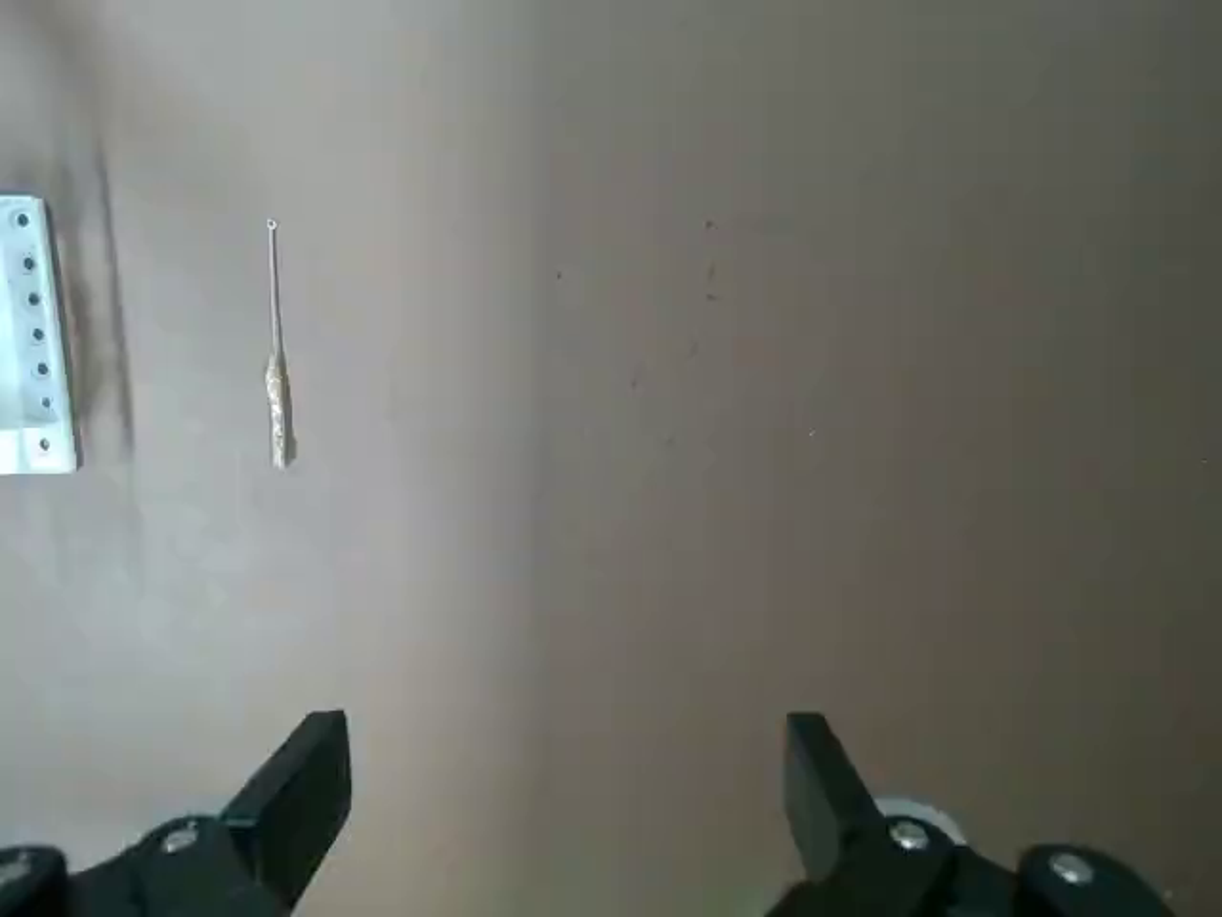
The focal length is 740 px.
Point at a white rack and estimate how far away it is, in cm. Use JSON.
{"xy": [35, 409], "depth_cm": 58.2}
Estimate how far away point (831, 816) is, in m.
0.11
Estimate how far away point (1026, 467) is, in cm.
58.8
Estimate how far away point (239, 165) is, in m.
0.57
